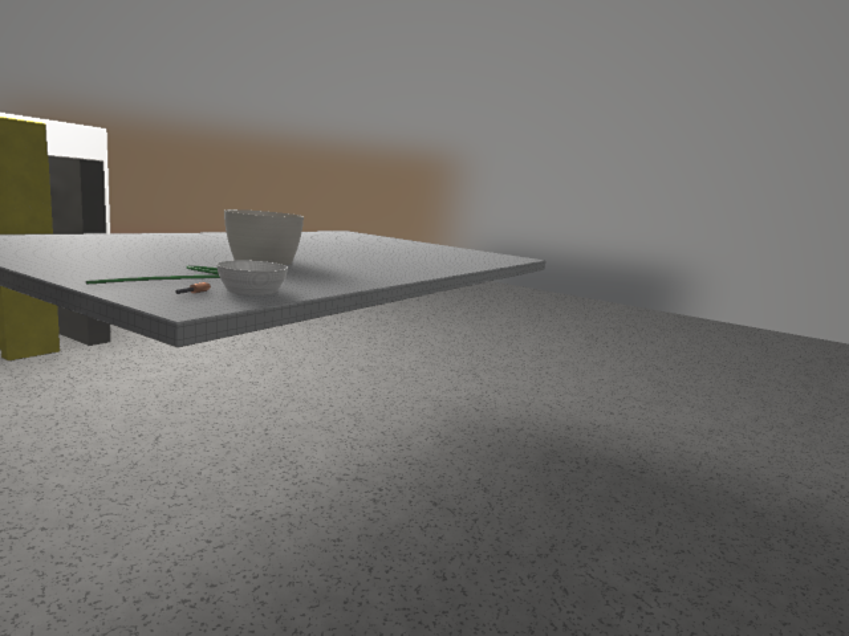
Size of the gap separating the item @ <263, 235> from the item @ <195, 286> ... 26.2 cm
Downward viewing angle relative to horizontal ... 13°
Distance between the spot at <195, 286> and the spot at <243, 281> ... 6.3 cm
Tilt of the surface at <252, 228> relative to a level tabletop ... 83°
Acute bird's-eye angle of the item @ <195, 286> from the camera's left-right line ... 71°
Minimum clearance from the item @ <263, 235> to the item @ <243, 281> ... 18.9 cm
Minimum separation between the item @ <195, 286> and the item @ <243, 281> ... 1.7 cm
